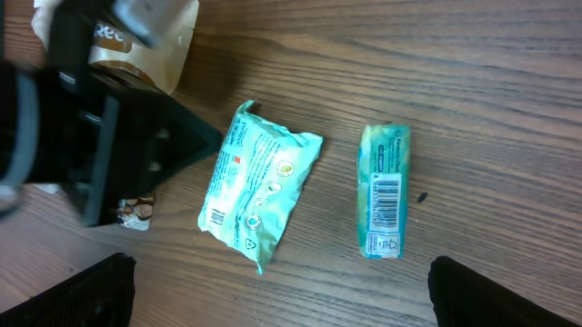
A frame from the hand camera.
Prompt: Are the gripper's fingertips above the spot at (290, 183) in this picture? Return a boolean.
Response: False

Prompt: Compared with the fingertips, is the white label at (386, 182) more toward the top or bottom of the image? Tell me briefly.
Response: The white label at (386, 182) is nearer the top of the image than the fingertips.

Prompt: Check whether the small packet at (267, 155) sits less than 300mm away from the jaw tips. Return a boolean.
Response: True

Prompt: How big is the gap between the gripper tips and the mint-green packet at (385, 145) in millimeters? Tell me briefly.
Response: approx 92mm

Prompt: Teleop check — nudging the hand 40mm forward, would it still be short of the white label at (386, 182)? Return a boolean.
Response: True

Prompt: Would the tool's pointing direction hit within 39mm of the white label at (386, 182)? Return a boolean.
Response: False

